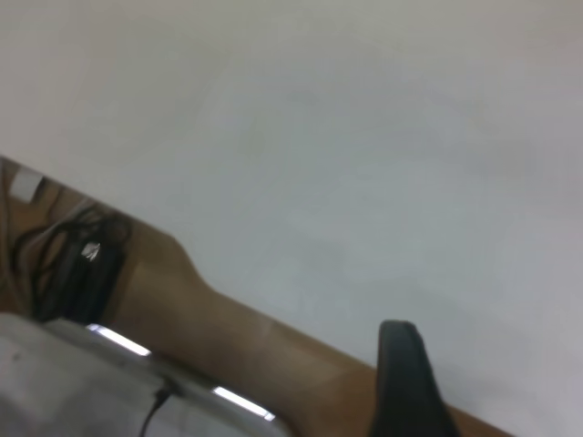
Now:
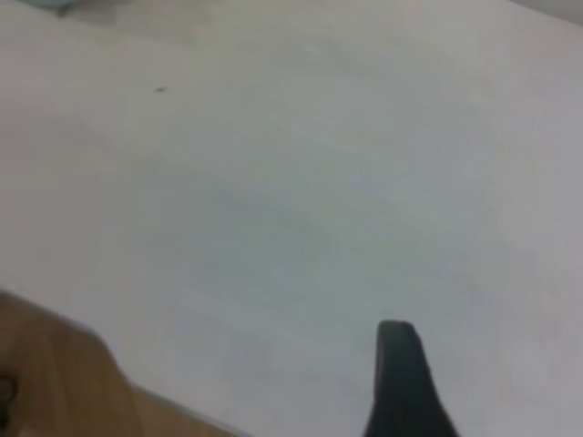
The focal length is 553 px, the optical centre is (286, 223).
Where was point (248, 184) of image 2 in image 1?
[318, 73]
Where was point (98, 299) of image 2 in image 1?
[173, 206]
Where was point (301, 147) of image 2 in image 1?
[380, 23]
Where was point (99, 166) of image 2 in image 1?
[162, 60]
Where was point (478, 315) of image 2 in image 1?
[571, 221]
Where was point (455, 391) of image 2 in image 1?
[534, 302]
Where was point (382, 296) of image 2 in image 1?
[462, 201]
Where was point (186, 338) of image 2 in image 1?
[257, 246]
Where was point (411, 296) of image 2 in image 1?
[495, 200]
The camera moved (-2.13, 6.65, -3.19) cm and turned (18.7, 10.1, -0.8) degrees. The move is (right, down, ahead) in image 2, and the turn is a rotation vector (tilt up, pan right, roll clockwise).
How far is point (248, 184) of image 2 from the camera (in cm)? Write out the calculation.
Same point in image 1: (318, 73)
Lens distortion: small
With the camera's turn undone = (318, 73) rotated by (-18.7, -10.1, 0.8) degrees = (221, 257)
Shift in y = 257 - 184 = 73 px
Pixels from centre = 257 - 223 = 34 px
Depth = (focal length × move down - pixels from centre × move ahead) / shift = (553 × 6.65 - 34 × (-3.19)) / 73 = (3677.45 - (-108.46)) / 73 = 3785.91 / 73 = 51.9 cm
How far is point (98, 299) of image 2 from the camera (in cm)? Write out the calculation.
Same point in image 1: (173, 206)
Lens distortion: small
With the camera's turn undone = (173, 206) rotated by (-18.7, -10.1, 0.8) degrees = (57, 394)
Shift in y = 394 - 299 = 95 px
Pixels from centre = 394 - 223 = 171 px
Depth = (focal length × move down - pixels from centre × move ahead) / shift = (553 × 6.65 - 171 × (-3.19)) / 95 = (3677.45 - (-545.49)) / 95 = 4222.94 / 95 = 44.5 cm
